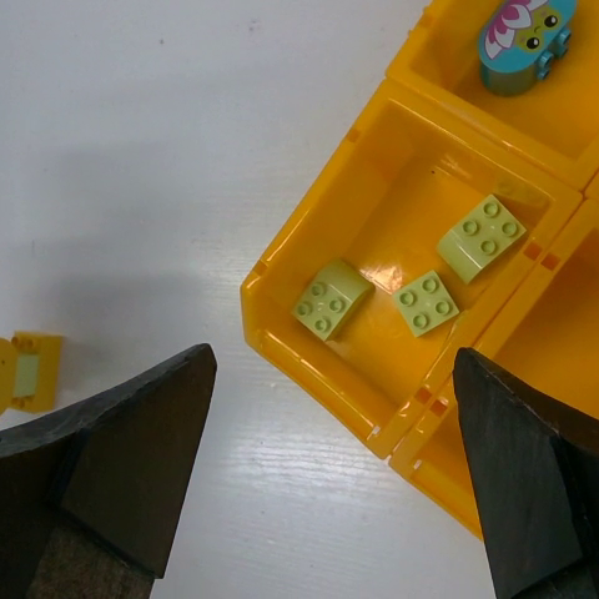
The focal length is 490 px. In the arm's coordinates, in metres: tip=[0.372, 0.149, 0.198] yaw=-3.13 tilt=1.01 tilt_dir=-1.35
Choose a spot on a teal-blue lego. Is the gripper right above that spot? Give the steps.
Teal-blue lego: at (527, 31)
Where the gripper would land: (429, 353)
Offset right in the picture: about 0.065 m
Offset up in the picture: about 0.184 m
Picture right, in the arm's axes = (cos(yaw), sin(yaw)) = (cos(-3.13), sin(-3.13)) = (-1.000, -0.012)
Picture up, in the arm's axes = (-sin(yaw), cos(yaw)) = (0.012, -1.000)
Move = offset right * picture right + offset up * picture up = 0.065 * (-1.000, -0.012) + 0.184 * (0.012, -1.000) = (-0.063, -0.185) m
Target = tip + move = (0.372, 0.149) + (-0.063, -0.185) = (0.309, -0.036) m
Distance to move = sqrt((-0.063)^2 + (-0.185)^2) = 0.195 m
Lined up (within 0.02 m)? 0.195 >= 0.02, so no
